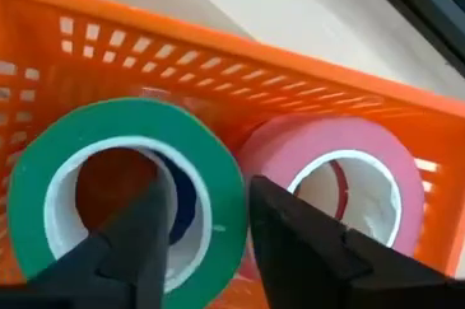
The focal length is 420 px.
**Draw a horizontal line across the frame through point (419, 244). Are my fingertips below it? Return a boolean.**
False.

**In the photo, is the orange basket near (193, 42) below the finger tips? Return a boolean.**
False.

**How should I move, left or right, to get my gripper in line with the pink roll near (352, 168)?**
Should be right.

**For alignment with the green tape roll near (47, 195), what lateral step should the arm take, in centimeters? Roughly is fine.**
Roughly 4cm to the left.

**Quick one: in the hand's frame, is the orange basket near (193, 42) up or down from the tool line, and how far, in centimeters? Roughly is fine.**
Move 4cm up.

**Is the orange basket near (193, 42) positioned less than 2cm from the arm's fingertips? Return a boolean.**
False

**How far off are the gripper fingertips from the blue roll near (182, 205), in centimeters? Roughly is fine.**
approx 1cm

